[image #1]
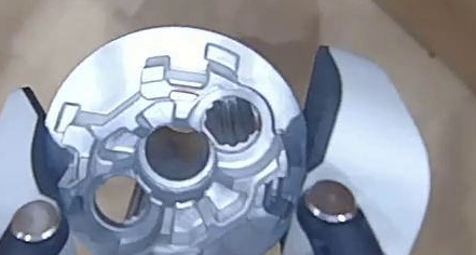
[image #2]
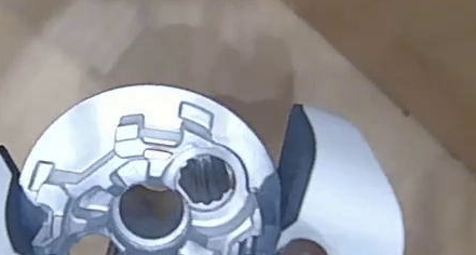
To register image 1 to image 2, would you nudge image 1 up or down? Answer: Down
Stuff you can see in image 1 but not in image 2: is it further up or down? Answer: Down
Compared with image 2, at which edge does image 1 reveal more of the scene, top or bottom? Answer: Bottom
